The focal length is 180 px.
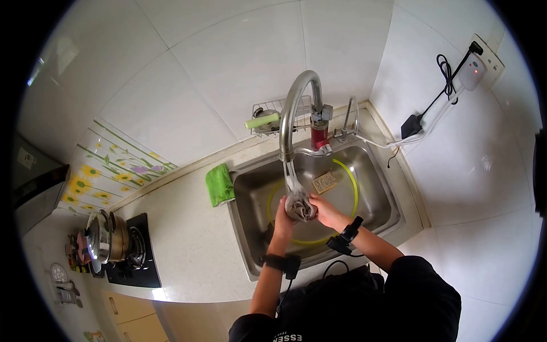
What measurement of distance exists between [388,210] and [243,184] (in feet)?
2.046

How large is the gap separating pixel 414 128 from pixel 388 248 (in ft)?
1.069

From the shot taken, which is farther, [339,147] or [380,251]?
[339,147]

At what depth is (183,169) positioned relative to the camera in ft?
2.268

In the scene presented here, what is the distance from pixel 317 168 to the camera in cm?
80.0

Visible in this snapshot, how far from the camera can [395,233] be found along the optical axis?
1.662 feet

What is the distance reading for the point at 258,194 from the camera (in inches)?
32.69

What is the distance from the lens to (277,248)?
43.3 centimetres

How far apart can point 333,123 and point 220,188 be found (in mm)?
517

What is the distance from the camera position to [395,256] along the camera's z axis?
0.324 meters

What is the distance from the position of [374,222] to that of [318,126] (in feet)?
1.669

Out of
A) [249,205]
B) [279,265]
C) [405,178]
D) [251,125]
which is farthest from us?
[249,205]

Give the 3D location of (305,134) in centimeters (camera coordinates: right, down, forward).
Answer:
(10.3, -15.7, 68.6)

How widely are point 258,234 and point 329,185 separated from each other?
39.7 cm

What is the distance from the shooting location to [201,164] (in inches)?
27.56

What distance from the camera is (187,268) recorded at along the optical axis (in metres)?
0.581

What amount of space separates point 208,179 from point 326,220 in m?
0.481

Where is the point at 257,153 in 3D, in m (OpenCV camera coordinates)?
(-0.090, -0.081, 0.706)

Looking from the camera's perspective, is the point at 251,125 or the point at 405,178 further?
the point at 405,178

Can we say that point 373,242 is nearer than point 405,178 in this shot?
Yes

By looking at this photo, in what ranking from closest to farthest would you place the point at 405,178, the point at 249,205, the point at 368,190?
the point at 405,178 < the point at 368,190 < the point at 249,205

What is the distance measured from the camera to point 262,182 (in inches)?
32.20

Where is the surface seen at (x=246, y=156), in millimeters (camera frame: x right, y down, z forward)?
(-133, -68, 710)
